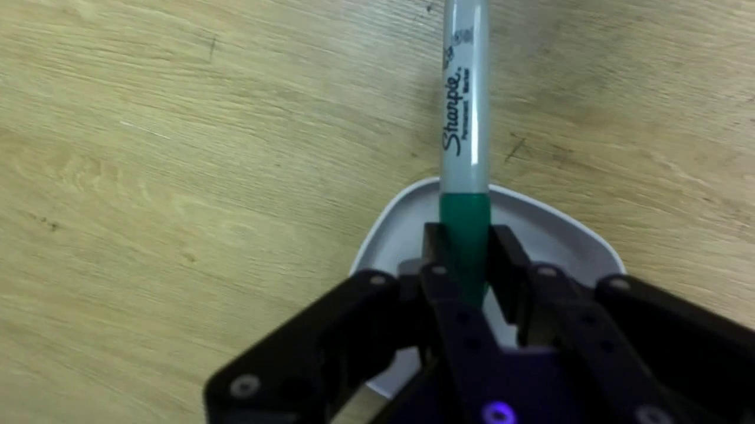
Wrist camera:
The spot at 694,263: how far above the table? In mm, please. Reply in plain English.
Relative to the table, the height of the spot at 694,263 is 0 millimeters.
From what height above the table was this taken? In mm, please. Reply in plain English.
The lens's height over the table is 331 millimeters.
